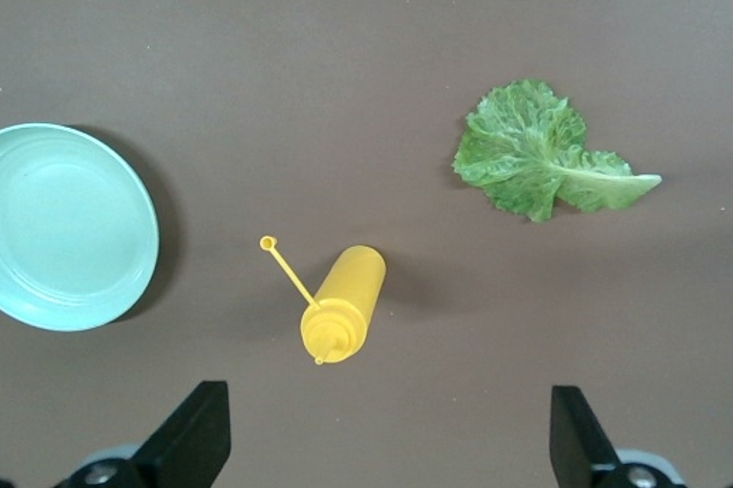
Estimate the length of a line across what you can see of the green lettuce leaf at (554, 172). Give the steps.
Physical size ≈ 14.1 cm
Edges: (477, 108), (599, 209)
Size in the image = √((599 − 477)² + (209 − 108)²) = 158 px
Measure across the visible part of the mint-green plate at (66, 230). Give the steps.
Physical size ≈ 19.5 cm
Edges: (66, 128), (66, 329)
Size in the image = 329 − 128 = 201 px
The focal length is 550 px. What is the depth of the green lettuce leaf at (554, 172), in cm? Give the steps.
Distance = focal length × physical size / size in the image = 550 × 14.1 / 158 = 49.1 cm
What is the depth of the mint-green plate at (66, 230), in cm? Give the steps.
Distance = focal length × physical size / size in the image = 550 × 19.5 / 201 = 53.4 cm
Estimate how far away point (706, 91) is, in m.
0.487
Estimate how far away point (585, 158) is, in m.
0.491
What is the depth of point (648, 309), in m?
0.529
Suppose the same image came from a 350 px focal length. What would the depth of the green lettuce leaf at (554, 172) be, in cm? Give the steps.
Distance = focal length × physical size / size in the image = 350 × 14.1 / 158 = 31.2 cm
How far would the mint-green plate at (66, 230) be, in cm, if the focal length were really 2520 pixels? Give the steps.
Distance = focal length × physical size / size in the image = 2520 × 19.5 / 201 = 244.5 cm
